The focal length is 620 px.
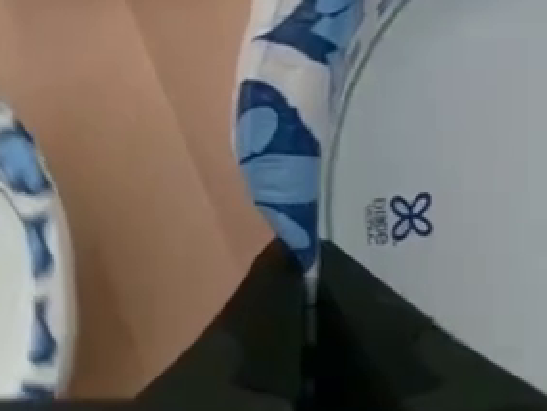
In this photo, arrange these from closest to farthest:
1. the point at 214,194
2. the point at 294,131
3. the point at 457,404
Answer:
the point at 457,404 → the point at 294,131 → the point at 214,194

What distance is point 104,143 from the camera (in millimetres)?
237

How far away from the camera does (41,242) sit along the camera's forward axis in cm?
19.0

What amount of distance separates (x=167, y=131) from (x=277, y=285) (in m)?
0.158

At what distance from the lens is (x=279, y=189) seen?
9.8 cm

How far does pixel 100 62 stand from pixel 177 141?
4.6 centimetres

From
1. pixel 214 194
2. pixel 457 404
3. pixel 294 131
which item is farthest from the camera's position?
pixel 214 194

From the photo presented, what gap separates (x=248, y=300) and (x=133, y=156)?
0.539 ft

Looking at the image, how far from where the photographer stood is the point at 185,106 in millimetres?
233

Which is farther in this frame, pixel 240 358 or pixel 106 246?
pixel 106 246

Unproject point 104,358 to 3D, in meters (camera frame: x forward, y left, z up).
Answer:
(0.228, 0.062, -0.055)

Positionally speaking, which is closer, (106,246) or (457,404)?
(457,404)

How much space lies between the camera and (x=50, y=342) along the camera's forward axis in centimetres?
18.6

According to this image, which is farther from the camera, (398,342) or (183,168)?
(183,168)

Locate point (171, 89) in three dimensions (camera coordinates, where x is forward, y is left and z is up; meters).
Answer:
(0.235, 0.039, 0.044)

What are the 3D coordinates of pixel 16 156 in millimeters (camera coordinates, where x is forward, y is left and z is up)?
(194, 82, 16)

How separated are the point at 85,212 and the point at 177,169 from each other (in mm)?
39

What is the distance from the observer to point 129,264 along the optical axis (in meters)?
0.230

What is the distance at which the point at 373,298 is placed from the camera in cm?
8.2

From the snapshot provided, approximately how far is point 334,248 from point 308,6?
0.039m

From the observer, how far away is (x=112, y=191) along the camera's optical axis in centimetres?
23.4

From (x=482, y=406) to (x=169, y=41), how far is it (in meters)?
0.205

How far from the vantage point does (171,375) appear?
6.4 centimetres
